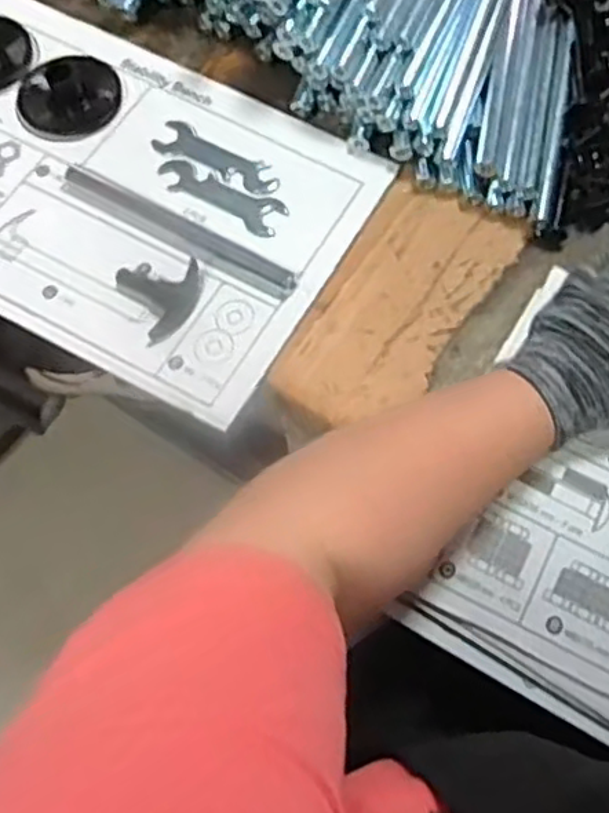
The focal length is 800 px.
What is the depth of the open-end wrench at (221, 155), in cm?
55.2
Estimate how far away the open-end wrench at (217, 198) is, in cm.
54.4
